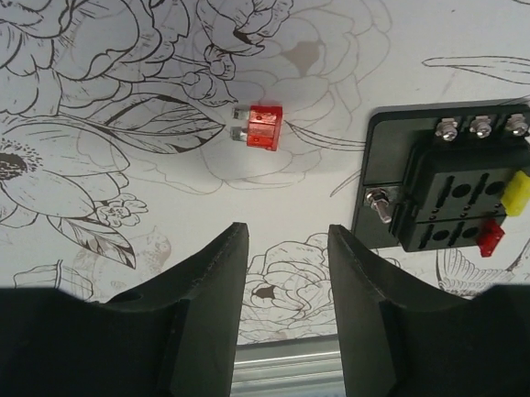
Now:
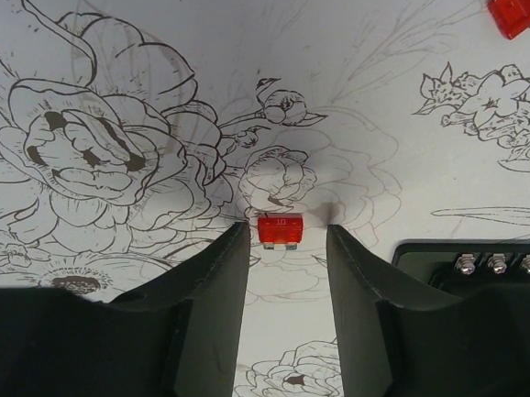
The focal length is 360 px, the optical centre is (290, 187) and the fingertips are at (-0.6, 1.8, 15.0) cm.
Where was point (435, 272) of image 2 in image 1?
[413, 146]
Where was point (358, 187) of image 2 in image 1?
[343, 18]
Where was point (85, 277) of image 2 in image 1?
[5, 153]
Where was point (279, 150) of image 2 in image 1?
out of view
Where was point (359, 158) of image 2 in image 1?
out of view
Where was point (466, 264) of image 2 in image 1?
[447, 129]
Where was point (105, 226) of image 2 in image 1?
[23, 71]
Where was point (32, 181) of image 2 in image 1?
out of view
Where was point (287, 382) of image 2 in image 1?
[256, 296]
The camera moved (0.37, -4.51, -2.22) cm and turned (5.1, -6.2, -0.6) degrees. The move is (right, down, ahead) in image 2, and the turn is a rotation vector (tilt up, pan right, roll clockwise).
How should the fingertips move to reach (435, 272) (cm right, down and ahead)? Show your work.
Same point in image 1: (413, 146)
Lens distortion: small
Without the rotation = (413, 146) rotated by (-5.1, 6.2, 0.6) degrees = (458, 179)
Shift in y = 179 - 272 = -93 px
Pixels from centre = 179 - 187 = -8 px
Depth = (focal length * move down - pixels from centre * move ahead) / shift = (360 * (-4.51) - (-8) * (-2.22)) / (-93) = (-1623.6 - 17.76) / (-93) = -1641.36 / (-93) = 17.6 cm
Right of the camera = (x - centre x) * depth / focal length = (435 - 290) * 17.6 / 360 = 7.1 cm
Down from the camera = (y - centre y) * depth / focal length = (272 - 187) * 17.6 / 360 = 4.2 cm
Offset = (right, down, depth) - fingertips = (7.1, 4.2, 17.6) - (-0.6, 1.8, 15.0) = (7.7, 2.4, 2.6) cm
Would closing now pinch that exact spot? no
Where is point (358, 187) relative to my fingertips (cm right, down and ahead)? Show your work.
Same point in image 1: (343, 18)
Lens distortion: small
Without the rotation = (343, 18) rotated by (-5.1, 6.2, 0.6) degrees = (382, 53)
Shift in y = 53 - 187 = -134 px
Pixels from centre = 53 - 187 = -134 px
Depth = (focal length * move down - pixels from centre * move ahead) / shift = (360 * (-4.51) - (-134) * (-2.22)) / (-134) = (-1623.6 - 297.48) / (-134) = -1921.08 / (-134) = 14.3 cm
Right of the camera = (x - centre x) * depth / focal length = (358 - 290) * 14.3 / 360 = 2.7 cm
Down from the camera = (y - centre y) * depth / focal length = (187 - 187) * 14.3 / 360 = 0.0 cm
Offset = (right, down, depth) - fingertips = (2.7, 0.0, 14.3) - (-0.6, 1.8, 15.0) = (3.3, -1.8, -0.7) cm
Would closing now pinch that exact spot? maybe
